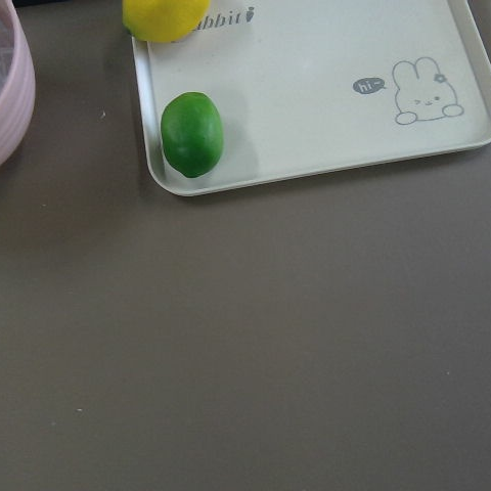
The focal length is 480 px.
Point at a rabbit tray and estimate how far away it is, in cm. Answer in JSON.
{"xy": [325, 86], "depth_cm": 42.7}
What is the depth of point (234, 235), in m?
0.397
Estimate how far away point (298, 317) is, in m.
0.376
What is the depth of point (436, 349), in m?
0.365
